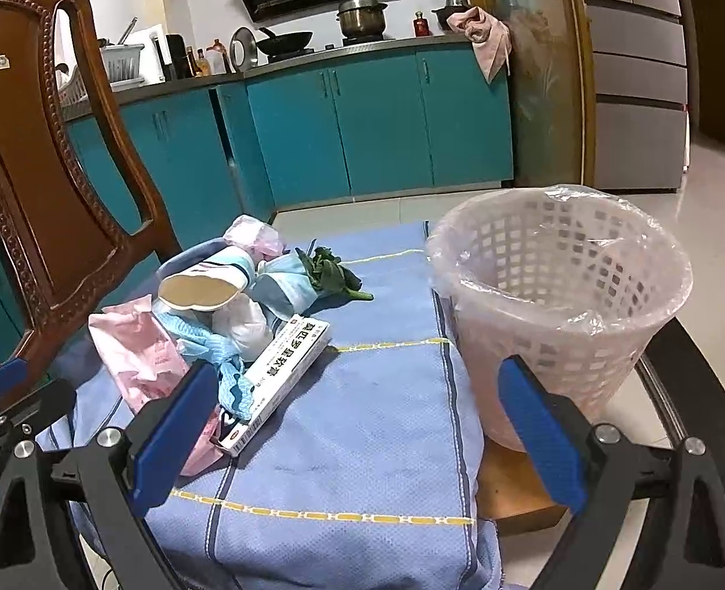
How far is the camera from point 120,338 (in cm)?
21.6

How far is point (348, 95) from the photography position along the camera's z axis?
4.888ft

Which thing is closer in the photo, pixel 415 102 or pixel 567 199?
pixel 567 199

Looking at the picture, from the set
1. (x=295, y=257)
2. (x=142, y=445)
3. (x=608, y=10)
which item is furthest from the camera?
(x=608, y=10)

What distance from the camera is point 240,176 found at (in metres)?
1.444

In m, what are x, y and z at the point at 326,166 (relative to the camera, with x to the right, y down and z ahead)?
(-0.182, -0.643, 1.715)

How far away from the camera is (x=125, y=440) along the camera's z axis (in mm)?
66

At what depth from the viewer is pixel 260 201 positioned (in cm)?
165.3

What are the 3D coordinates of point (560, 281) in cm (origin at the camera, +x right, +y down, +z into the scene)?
(28.1, -1.4, 45.5)

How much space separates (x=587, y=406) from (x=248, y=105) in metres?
1.802

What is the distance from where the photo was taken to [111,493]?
50 millimetres

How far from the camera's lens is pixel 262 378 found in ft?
0.892

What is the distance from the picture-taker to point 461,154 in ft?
5.270

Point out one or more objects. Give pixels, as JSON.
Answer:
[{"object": "carved wooden chair", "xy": [18, 128]}]

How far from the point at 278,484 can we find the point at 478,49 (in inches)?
66.83

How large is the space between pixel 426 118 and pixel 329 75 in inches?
19.93

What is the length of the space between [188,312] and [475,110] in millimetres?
1613

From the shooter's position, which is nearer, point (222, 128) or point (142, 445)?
point (142, 445)
